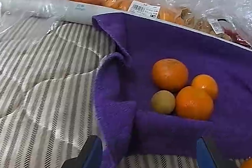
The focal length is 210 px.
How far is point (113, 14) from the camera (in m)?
0.29
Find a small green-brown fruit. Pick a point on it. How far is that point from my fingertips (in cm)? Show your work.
Where the fingertips would meet: at (149, 140), depth ≈ 13.1 cm
Small green-brown fruit: at (162, 102), depth ≈ 19.8 cm
Forward = object depth - fingertip depth = 19.8 - 13.1 = 6.7 cm
Right of the fingertips ≈ 1.3 cm
Down from the fingertips ≈ -2.0 cm
Total distance = √(forward² + right² + down²) = √(6.7² + 1.3² + (-2.0)²) = 7.1 cm
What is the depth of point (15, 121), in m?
0.15
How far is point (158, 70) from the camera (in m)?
0.23
